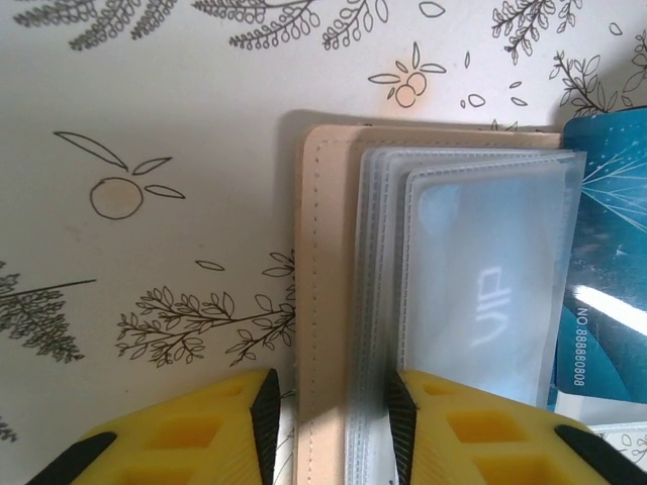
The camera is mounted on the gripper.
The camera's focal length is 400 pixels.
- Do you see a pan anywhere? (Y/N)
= N
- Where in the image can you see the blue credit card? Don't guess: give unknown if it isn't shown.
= (607,232)
